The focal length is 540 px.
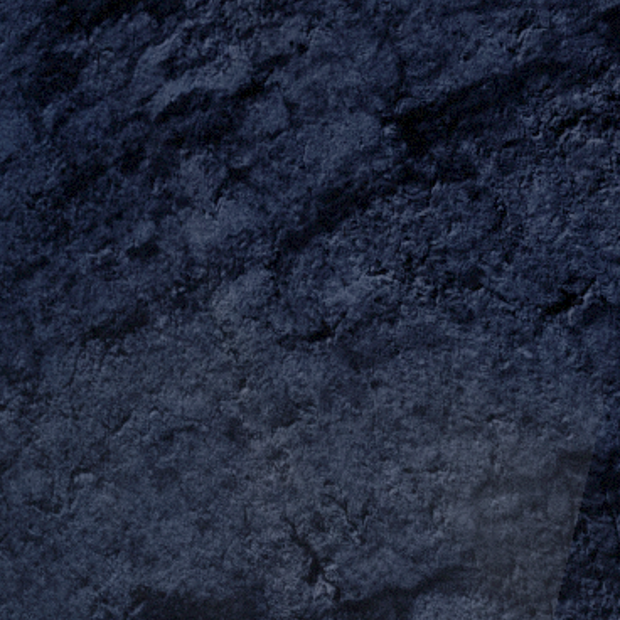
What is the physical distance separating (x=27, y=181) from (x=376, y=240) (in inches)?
43.9

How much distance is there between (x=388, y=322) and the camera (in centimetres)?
145

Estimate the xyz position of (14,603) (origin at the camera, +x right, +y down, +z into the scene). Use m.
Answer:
(-0.91, 0.90, 1.60)

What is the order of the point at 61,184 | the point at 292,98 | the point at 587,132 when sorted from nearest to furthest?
the point at 587,132
the point at 292,98
the point at 61,184

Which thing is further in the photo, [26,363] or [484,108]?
[26,363]

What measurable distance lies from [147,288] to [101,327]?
0.19 metres

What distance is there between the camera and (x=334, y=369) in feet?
4.82

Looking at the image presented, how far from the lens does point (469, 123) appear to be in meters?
1.42

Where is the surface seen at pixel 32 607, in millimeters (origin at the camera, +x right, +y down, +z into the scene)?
(-848, 902, 1591)

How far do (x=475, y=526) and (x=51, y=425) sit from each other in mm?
1210

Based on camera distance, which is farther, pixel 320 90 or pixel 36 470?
pixel 36 470

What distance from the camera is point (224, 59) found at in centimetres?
152

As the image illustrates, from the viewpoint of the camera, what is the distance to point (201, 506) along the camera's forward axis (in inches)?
59.8

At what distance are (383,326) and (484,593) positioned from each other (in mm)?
675

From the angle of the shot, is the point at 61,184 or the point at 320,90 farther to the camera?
the point at 61,184

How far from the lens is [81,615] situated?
1.57m

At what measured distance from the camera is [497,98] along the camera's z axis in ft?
4.64

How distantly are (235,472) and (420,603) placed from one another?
0.55 m

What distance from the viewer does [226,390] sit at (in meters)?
1.51

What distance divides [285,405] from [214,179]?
67cm

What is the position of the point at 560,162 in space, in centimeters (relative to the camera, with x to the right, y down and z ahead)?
(59, -36, 140)

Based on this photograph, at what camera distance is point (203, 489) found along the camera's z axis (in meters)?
1.52

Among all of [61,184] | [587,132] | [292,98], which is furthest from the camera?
[61,184]
